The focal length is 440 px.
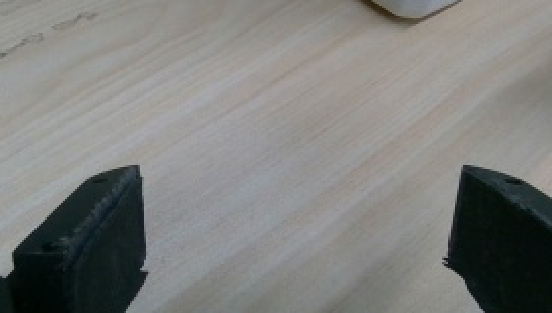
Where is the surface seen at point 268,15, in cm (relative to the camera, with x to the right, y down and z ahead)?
(-0.3, -6.0, 18.9)

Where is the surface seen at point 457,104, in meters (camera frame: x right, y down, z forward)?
(0.070, -0.020, 0.172)

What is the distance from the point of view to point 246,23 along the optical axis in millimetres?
185

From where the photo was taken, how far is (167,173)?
14.6 cm

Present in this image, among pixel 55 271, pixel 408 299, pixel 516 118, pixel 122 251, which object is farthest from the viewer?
pixel 516 118

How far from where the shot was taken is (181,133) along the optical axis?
154mm

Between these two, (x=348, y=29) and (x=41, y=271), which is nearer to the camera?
(x=41, y=271)

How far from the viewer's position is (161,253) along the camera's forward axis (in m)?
0.131

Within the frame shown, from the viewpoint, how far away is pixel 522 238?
77mm

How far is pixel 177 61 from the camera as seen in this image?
0.561 ft

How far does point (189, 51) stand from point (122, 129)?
0.141 feet

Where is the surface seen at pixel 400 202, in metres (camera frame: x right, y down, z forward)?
(0.041, 0.015, 0.148)

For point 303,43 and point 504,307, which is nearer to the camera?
point 504,307

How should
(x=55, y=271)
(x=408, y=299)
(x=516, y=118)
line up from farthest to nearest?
(x=516, y=118), (x=408, y=299), (x=55, y=271)

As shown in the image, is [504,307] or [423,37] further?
[423,37]

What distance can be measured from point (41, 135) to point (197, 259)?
7.1 centimetres

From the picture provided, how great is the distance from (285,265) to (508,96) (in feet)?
0.373

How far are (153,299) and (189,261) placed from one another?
0.59 inches

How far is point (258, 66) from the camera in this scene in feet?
0.569

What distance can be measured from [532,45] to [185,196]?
0.160 meters

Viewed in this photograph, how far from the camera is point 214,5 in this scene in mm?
189

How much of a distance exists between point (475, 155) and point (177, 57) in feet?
0.385

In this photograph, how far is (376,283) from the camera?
0.436 feet
